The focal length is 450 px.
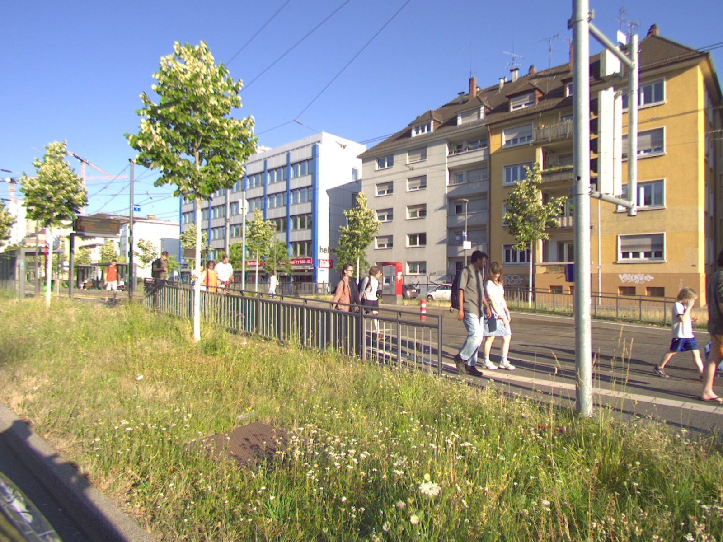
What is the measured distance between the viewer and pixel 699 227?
27202 millimetres

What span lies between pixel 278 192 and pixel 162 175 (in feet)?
176

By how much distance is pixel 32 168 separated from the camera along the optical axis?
48.8 feet

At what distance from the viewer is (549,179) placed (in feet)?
110

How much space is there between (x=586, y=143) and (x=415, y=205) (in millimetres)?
40377

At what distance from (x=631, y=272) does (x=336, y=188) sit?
120ft

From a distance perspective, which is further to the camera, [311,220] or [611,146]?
[311,220]

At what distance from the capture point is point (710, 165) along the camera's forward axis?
31.5m

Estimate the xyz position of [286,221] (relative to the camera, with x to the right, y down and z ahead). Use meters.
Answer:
(-9.66, -6.24, 58.44)

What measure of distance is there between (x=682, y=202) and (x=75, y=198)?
32086 millimetres

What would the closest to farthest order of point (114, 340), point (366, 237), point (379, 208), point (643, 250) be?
point (114, 340) → point (366, 237) → point (643, 250) → point (379, 208)

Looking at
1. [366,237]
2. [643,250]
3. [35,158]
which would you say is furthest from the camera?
[643,250]

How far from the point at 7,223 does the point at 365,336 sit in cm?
2279

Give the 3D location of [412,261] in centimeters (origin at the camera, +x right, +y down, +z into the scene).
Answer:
(511, -89, 4471)

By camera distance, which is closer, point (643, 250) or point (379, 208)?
point (643, 250)

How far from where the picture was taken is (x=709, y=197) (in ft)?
103

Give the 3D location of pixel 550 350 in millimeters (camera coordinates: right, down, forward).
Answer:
(3857, 1571, 9175)

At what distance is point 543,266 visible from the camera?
33.4 meters

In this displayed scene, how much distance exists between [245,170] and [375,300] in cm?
362

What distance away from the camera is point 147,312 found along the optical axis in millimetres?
10366

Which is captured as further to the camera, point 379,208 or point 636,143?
point 379,208

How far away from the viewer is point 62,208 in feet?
48.2

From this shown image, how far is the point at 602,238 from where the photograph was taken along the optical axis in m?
30.7
